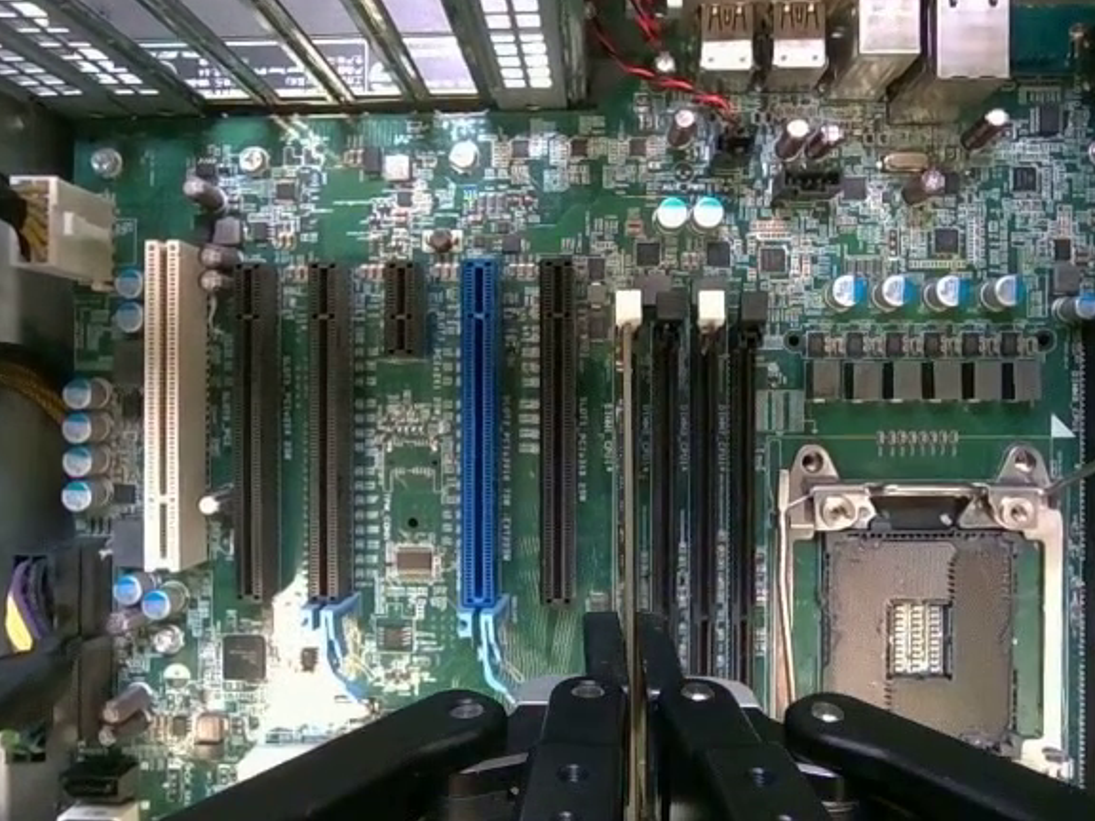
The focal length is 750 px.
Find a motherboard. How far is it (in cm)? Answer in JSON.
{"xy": [466, 381], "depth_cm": 19.7}
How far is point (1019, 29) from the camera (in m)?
0.187
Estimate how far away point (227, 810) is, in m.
0.076
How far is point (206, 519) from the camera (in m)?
0.205
